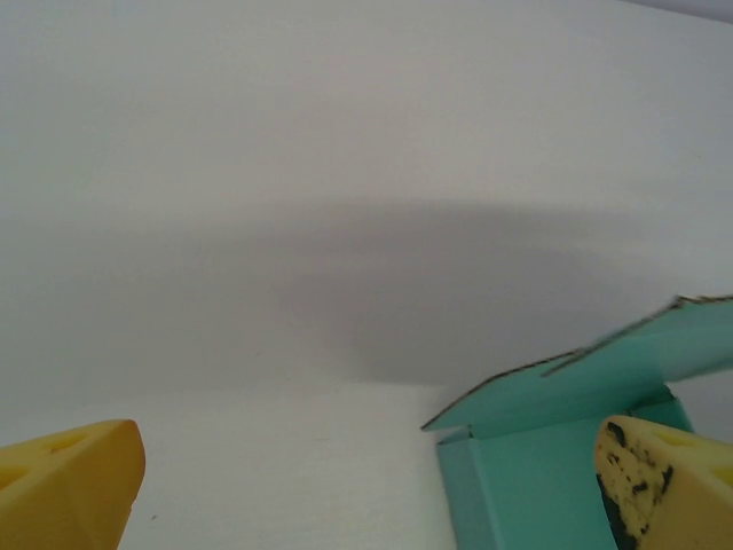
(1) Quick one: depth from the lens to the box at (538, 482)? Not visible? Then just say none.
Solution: about 27.0 centimeters
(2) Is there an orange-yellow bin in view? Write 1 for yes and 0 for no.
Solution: 0
